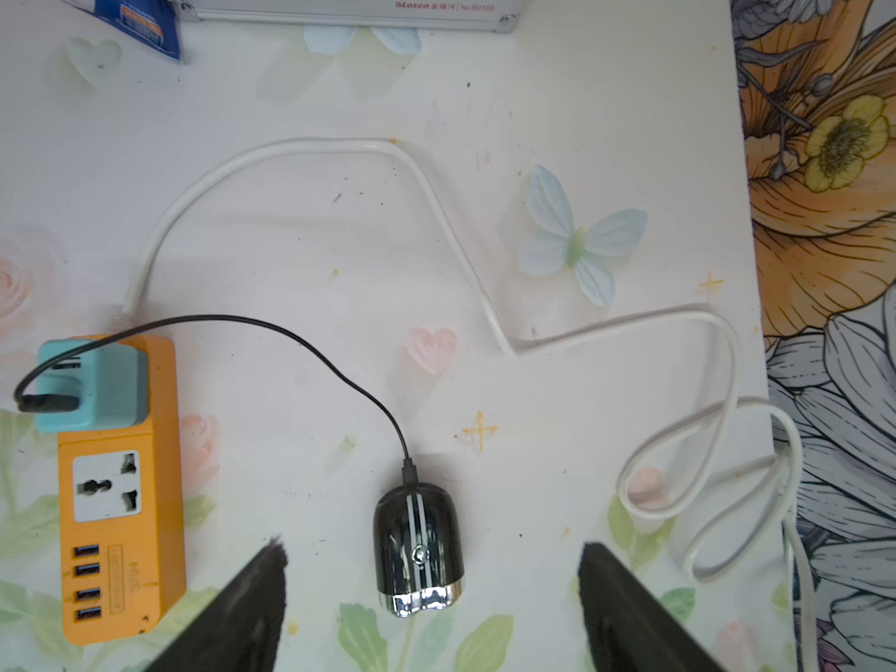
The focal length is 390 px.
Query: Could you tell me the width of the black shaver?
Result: 2.2 in
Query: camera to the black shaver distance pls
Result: 9.7 in
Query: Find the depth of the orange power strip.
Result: 8.7 in
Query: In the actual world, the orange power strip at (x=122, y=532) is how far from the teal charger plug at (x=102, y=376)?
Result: 3.7 in
